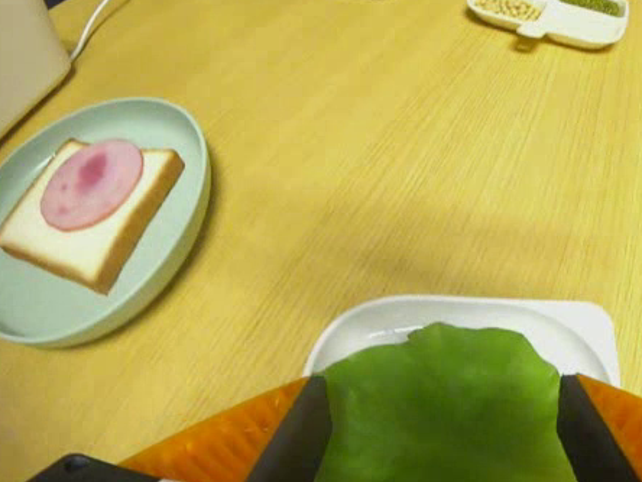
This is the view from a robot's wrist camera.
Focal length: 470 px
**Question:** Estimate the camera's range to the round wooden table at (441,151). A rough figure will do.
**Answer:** The depth is 0.28m.

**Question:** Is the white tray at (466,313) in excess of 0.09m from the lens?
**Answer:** yep

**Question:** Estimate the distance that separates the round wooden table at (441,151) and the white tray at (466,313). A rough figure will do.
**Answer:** The distance is about 0.13m.

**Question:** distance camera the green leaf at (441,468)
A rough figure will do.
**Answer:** 0.13m or so.

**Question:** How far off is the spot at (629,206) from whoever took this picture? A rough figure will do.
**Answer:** The depth is 0.23m.

